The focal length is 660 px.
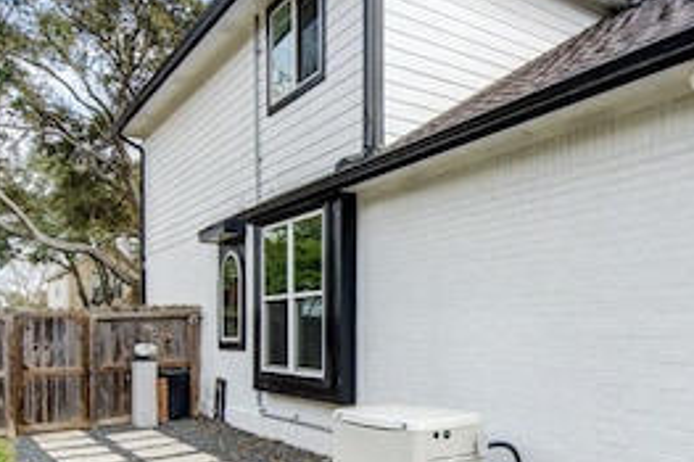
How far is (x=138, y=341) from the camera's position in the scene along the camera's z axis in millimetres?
10251

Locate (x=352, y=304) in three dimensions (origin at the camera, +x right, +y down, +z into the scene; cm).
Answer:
(12, 76, 661)

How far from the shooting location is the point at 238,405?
9118 mm

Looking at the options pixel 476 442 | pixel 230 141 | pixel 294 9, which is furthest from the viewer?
pixel 230 141

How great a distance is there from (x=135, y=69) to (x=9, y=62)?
88.7 inches

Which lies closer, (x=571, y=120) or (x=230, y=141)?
(x=571, y=120)

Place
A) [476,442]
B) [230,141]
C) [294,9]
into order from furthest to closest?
[230,141], [294,9], [476,442]

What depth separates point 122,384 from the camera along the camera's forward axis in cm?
1005

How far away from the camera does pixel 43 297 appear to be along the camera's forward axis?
32.6 m

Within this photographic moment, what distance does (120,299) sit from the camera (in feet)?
65.5

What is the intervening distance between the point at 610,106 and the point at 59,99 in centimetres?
1494

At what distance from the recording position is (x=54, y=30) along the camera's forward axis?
51.5 feet

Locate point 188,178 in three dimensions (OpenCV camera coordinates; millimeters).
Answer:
(-2389, -726, 11972)

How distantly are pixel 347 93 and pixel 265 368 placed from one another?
130 inches

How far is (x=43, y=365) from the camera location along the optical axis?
9695mm

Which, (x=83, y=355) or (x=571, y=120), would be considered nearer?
(x=571, y=120)

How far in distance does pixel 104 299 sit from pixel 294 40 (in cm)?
1331

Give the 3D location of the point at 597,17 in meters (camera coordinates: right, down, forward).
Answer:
(3.21, -2.64, 8.34)

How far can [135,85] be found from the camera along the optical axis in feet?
54.1

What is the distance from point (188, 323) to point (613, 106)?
26.8 ft

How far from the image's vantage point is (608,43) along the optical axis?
5.22m

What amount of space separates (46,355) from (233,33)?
4954 millimetres
